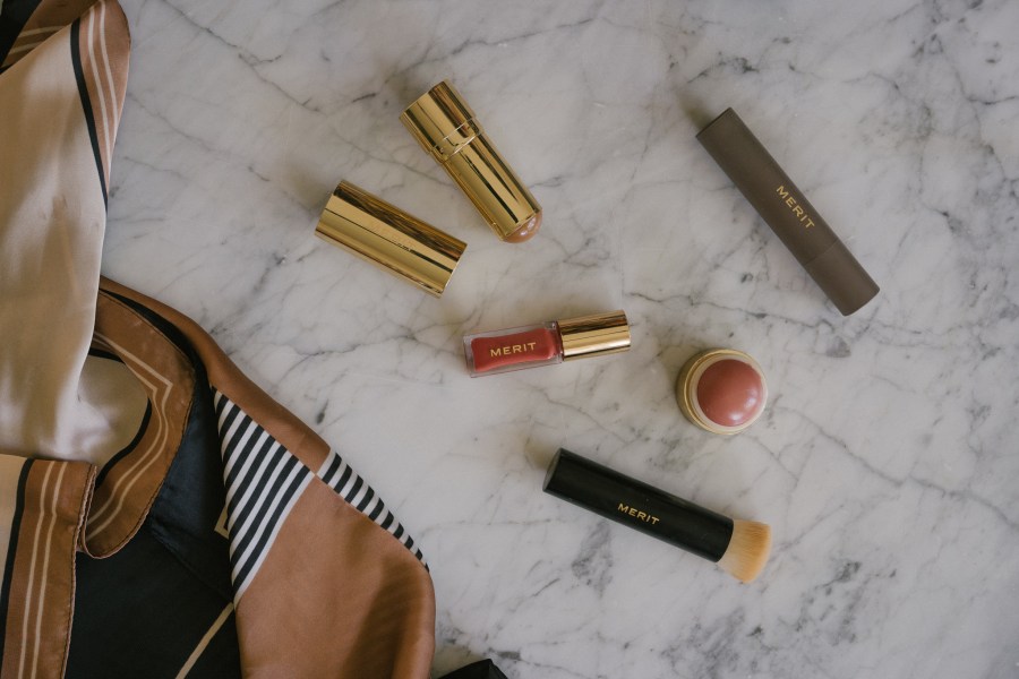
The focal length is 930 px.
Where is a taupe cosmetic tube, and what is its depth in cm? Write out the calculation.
Pixel: (788, 213)
Edge pixels: (713, 120), (863, 303)
Size in pixels = sqrt((863 - 713)**2 + (303 - 120)**2) = 237 px
Actual size ~ 11.4 cm
Distance = focal length * actual size / size in pixels = 930 * 11.4 / 237 = 44.7 cm
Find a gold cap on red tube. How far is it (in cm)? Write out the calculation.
Pixel: (594, 335)
Edge pixels: (562, 340), (628, 328)
Size in pixels = sqrt((628 - 562)**2 + (340 - 328)**2) = 67 px
Actual size ~ 3.2 cm
Distance = focal length * actual size / size in pixels = 930 * 3.2 / 67 = 44.4 cm
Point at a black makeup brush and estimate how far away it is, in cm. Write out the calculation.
Pixel: (660, 514)
Edge pixels: (549, 469), (767, 559)
Size in pixels = sqrt((767 - 549)**2 + (559 - 469)**2) = 236 px
Actual size ~ 11.3 cm
Distance = focal length * actual size / size in pixels = 930 * 11.3 / 236 = 44.5 cm
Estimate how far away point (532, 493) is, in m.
0.464
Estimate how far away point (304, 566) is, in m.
0.428
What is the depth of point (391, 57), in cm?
45.5
